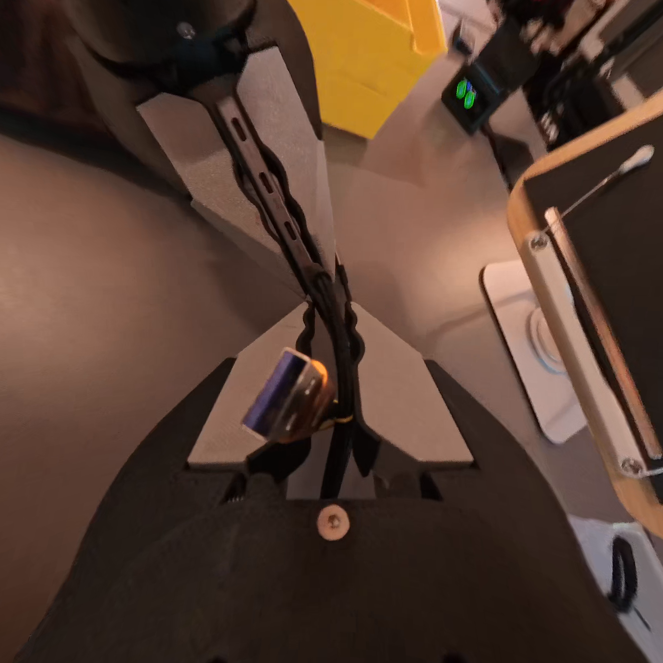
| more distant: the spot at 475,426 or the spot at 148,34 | the spot at 148,34 |
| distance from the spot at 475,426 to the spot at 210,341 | 18 cm |
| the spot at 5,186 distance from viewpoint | 17 cm |
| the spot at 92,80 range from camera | 11 cm |
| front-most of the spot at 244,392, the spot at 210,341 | the spot at 244,392 |
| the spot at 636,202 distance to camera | 22 cm |
